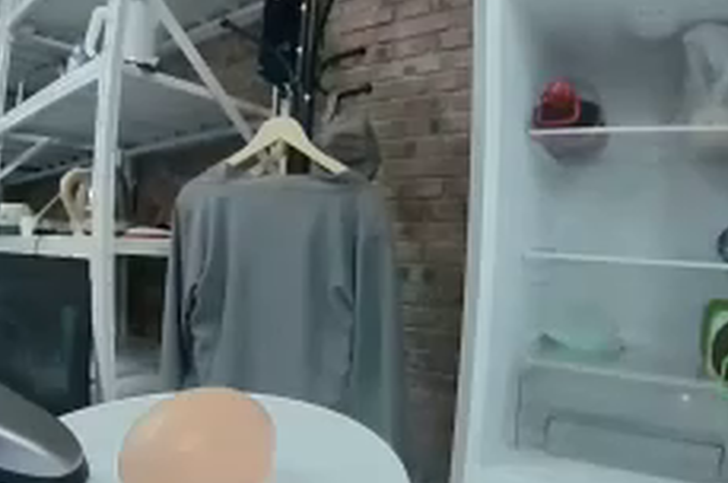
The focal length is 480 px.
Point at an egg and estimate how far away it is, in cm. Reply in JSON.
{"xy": [201, 452], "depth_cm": 15.1}
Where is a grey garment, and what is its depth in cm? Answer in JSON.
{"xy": [278, 300], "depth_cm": 92.8}
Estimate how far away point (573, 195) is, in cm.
97.7
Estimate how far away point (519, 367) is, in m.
0.759
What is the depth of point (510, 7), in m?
0.655
